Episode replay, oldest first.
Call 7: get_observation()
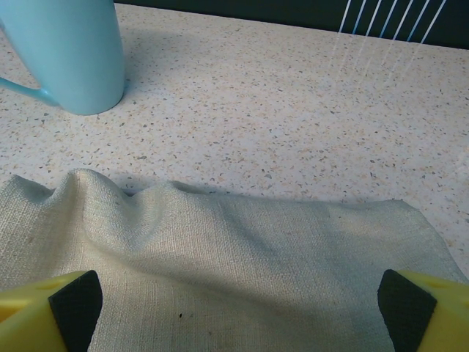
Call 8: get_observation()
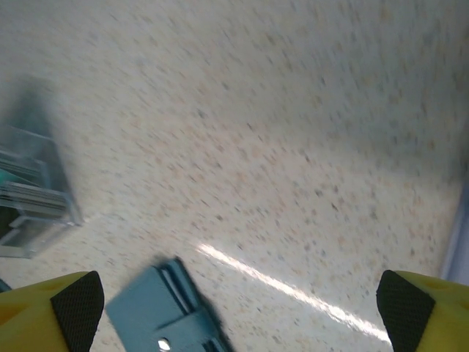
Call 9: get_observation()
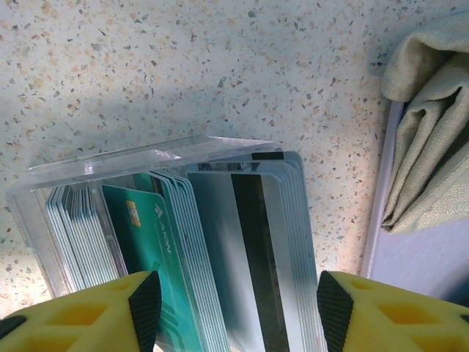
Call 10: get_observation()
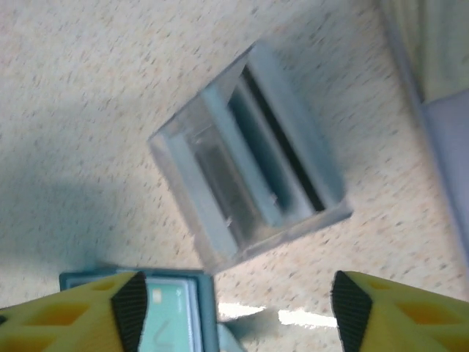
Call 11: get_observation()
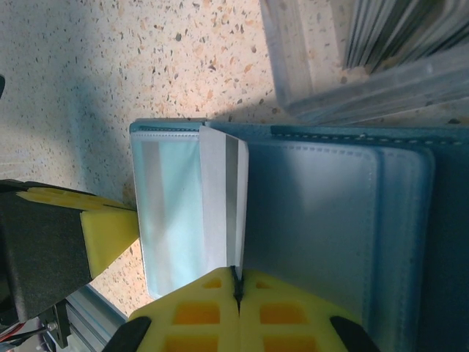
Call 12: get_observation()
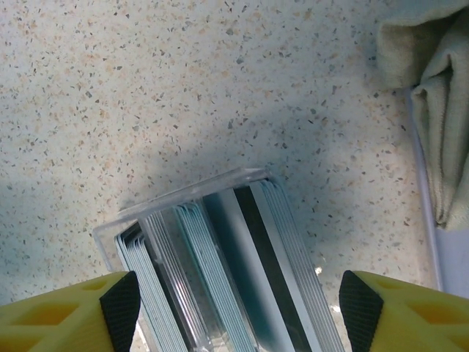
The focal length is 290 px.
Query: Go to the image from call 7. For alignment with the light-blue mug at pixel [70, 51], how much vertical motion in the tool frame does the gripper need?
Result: Seen from the wrist camera, the light-blue mug at pixel [70, 51] sits off the gripper axis vertically, at 6.4 cm up.
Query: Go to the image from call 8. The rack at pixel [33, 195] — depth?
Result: The distance from the camera to the rack at pixel [33, 195] is 24.6 cm.
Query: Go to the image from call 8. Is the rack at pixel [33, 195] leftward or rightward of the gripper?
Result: To line up with the rack at pixel [33, 195], the gripper must shift left.
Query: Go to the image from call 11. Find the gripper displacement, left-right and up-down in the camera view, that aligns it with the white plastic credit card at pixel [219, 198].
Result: To aim the arm at the white plastic credit card at pixel [219, 198], jog it 0.7 cm left and 2.1 cm up.
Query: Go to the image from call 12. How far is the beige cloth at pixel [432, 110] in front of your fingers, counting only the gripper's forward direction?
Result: For the fingertips to be even with the beige cloth at pixel [432, 110], the arm must advance 5.3 cm.
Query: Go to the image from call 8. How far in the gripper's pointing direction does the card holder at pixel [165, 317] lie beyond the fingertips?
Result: The gripper's remaining advance to be level with the card holder at pixel [165, 317] is 7.6 cm.
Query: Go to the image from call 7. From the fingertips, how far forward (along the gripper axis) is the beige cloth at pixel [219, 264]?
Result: Depth-wise, along the approach, the beige cloth at pixel [219, 264] lies in front of the fingers by 5.3 cm.
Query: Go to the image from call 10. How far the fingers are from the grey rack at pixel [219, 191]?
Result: The straight-line distance between the gripper tips and the grey rack at pixel [219, 191] is 8.0 cm.
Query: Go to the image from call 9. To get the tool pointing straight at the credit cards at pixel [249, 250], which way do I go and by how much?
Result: Lining the jaws up with the credit cards at pixel [249, 250] requires a translation of 0.4 cm right and 0.4 cm up.
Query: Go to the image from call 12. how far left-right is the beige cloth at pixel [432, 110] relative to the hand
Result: Lining my fingers up with the beige cloth at pixel [432, 110] takes a sideways move of 8.2 cm right.
